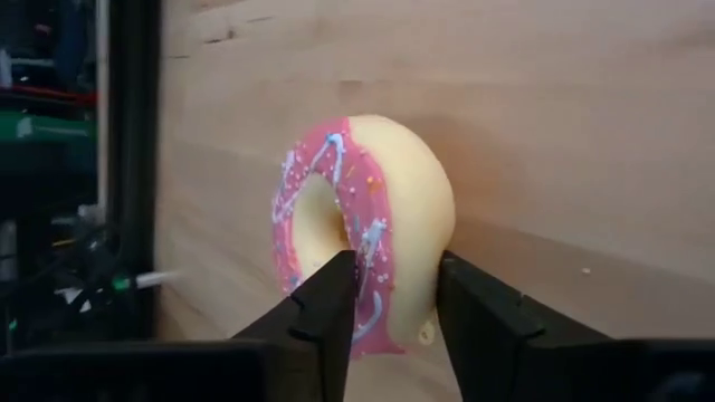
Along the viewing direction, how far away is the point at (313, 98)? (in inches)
6.9 in
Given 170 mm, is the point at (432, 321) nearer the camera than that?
yes
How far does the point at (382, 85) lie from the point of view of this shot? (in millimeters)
147 mm
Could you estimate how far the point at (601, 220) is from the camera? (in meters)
0.099 m
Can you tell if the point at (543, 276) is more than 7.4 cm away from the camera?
yes
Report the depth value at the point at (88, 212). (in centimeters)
42.2 cm
